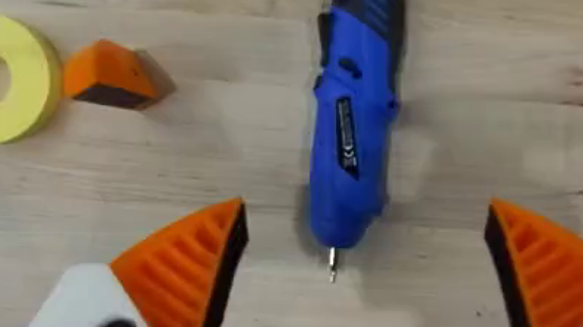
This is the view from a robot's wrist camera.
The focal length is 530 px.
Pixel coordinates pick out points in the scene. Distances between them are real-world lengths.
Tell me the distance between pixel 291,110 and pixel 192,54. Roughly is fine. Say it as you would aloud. seventy-nine millimetres
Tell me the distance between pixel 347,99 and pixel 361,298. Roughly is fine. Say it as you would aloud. one hundred forty-three millimetres
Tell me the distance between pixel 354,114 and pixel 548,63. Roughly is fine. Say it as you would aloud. one hundred forty-four millimetres
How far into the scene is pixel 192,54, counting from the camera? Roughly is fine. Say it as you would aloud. three hundred eighty-six millimetres
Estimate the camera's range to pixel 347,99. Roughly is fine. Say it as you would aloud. three hundred thirty millimetres
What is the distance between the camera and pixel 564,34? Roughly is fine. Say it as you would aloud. three hundred fifty millimetres
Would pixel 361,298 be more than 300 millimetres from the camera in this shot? yep
